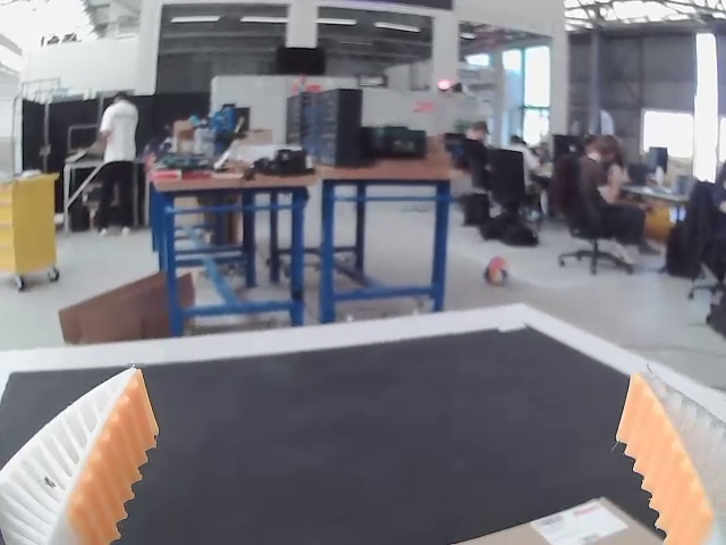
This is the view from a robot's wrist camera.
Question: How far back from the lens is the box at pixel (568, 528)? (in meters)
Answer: 0.422 meters, roughly.

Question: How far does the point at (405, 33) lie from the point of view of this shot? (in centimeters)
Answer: It's about 724.2 centimeters away.

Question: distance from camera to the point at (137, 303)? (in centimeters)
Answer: It's roughly 270.8 centimeters from the lens.

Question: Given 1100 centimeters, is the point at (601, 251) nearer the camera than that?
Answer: yep

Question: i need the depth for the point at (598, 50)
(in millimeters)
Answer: It's 6998 millimeters away.

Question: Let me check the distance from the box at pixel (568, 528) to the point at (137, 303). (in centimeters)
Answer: Roughly 263.9 centimeters.

